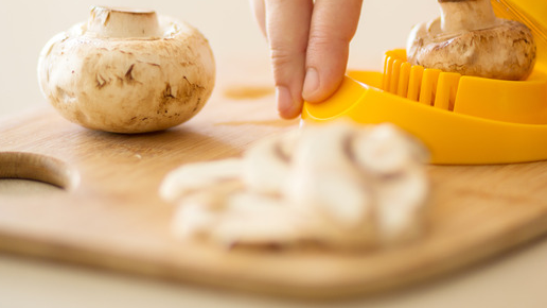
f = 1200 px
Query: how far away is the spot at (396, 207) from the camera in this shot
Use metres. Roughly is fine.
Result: approximately 0.33 m
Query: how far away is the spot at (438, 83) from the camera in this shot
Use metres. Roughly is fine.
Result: approximately 0.42 m
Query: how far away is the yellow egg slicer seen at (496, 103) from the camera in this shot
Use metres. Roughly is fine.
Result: approximately 0.42 m
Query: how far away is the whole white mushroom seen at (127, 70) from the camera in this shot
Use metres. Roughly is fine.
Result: approximately 0.42 m
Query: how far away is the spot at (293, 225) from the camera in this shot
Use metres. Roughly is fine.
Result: approximately 0.33 m
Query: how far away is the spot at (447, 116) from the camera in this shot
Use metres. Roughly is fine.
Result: approximately 0.41 m
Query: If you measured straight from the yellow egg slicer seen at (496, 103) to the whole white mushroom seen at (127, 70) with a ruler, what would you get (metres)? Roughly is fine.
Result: approximately 0.13 m
